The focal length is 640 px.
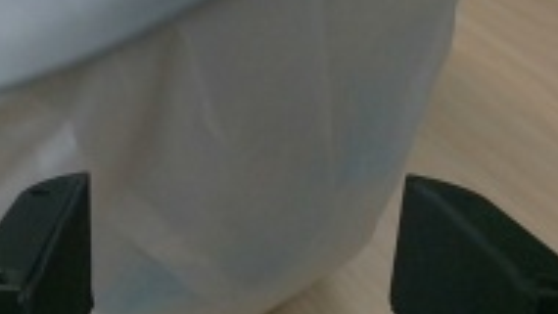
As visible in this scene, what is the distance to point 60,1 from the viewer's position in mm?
119

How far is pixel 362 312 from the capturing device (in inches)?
13.40

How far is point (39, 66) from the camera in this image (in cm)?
11.9

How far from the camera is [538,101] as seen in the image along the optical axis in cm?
41.7

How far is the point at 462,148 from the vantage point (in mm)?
397

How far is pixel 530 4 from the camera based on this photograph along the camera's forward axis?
1.519 feet

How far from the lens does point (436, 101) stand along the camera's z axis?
16.43 inches

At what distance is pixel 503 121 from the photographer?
0.41m
